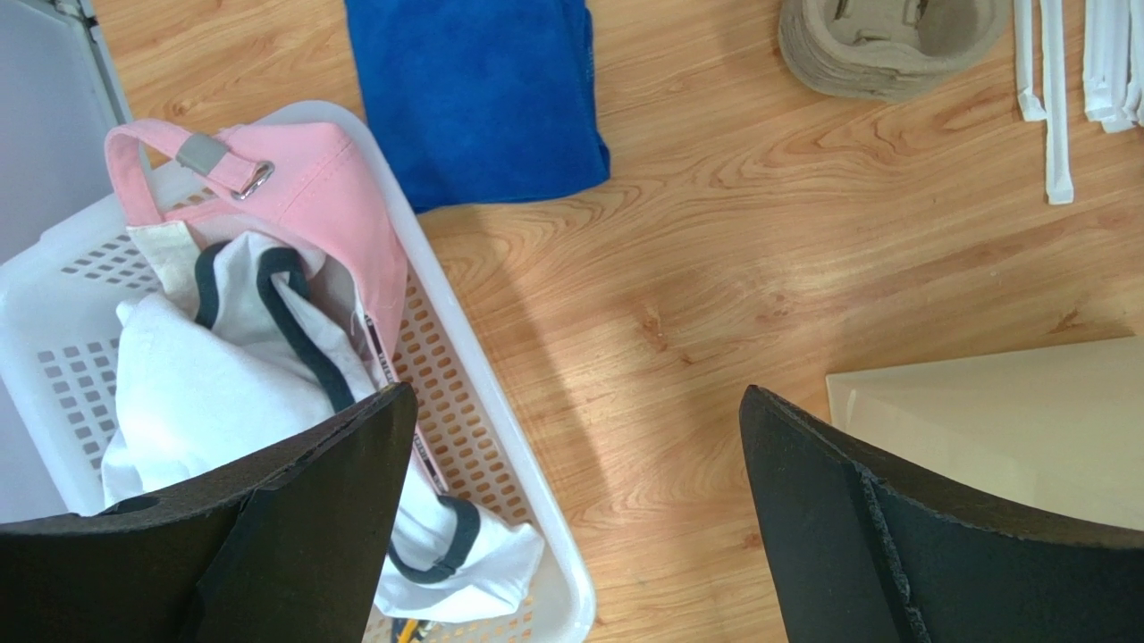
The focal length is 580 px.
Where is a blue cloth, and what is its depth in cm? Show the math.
Pixel: (475, 65)
Edge pixels: (365, 108), (593, 84)
Span in pixels = sqrt((593 - 365)^2 + (108 - 84)^2) = 229 px
True span ≈ 15.6 cm
Depth = focal length * true span / span in pixels = 580 * 15.6 / 229 = 39.5 cm
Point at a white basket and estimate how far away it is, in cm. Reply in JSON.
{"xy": [81, 271], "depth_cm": 35.4}
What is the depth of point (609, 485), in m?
0.429
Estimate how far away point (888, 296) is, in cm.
40.5
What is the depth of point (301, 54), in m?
0.424
